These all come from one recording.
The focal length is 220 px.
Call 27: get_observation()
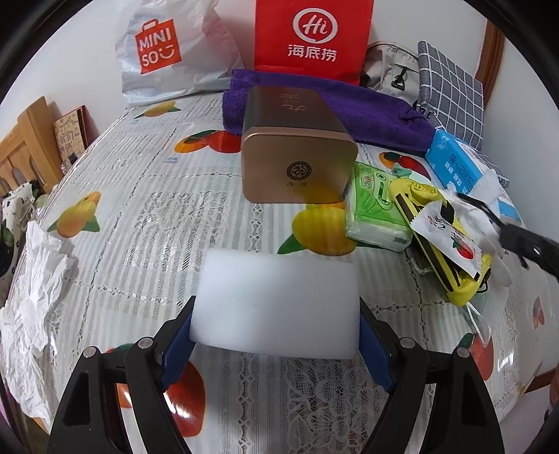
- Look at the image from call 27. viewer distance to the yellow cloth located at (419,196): 13.3 cm
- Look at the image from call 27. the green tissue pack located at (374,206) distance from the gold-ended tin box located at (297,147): 6.8 cm
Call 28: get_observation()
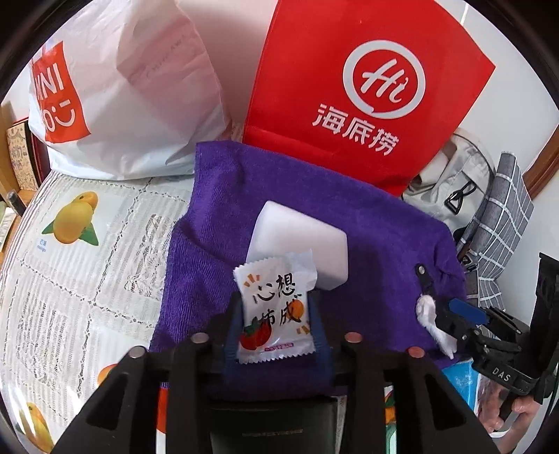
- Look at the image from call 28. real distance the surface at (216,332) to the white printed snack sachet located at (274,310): 3.8 cm
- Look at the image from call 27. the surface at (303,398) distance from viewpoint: 9.4 cm
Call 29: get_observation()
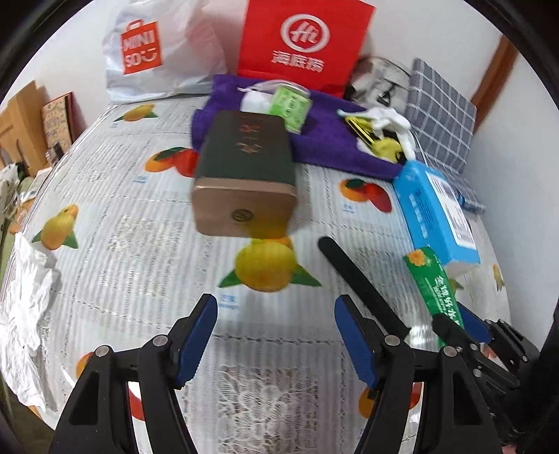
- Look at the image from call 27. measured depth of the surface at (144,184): 17.5 cm
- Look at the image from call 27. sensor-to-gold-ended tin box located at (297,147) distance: 12.9 cm
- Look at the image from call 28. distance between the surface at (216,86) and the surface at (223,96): 2.2 cm
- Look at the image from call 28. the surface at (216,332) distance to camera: 8.3 cm
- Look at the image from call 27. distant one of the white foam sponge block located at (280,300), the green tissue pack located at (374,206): the green tissue pack
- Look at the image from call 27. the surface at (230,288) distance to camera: 9.5 cm
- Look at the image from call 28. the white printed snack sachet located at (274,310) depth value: 11.2 cm
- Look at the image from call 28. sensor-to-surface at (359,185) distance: 22.8 cm
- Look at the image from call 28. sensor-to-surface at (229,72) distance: 18.2 cm
